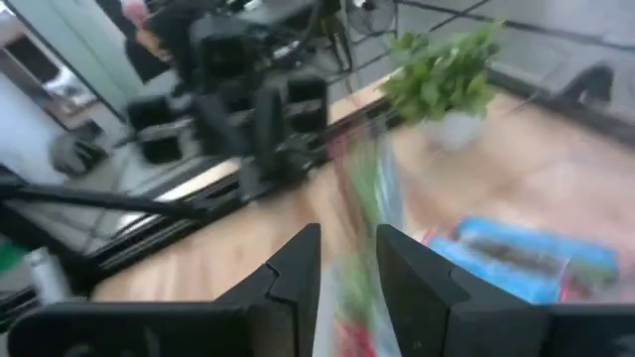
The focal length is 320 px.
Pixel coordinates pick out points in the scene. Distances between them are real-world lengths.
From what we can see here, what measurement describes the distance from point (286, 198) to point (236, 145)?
0.23 m

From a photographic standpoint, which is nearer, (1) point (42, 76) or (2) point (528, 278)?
(2) point (528, 278)

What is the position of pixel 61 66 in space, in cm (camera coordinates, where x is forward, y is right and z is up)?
(289.3, -233.5, 102.7)

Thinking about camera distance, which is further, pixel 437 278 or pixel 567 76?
pixel 567 76

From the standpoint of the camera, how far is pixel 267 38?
0.31 m

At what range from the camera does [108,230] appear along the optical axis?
572 millimetres

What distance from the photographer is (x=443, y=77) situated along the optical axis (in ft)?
1.10

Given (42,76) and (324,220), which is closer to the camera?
(324,220)

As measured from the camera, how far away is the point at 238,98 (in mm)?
291

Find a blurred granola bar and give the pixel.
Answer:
(359,207)

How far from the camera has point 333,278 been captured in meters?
0.36

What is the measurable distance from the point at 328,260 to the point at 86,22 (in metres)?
3.59

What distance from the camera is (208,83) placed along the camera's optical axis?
0.29 meters

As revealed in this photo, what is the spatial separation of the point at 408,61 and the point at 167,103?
0.24 metres

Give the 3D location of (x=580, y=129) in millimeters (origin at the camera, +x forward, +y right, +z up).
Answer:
(365, 298, 58)

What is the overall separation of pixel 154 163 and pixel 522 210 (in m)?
0.35

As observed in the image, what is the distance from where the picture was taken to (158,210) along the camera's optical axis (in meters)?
0.49

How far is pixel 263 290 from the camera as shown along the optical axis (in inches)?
2.45
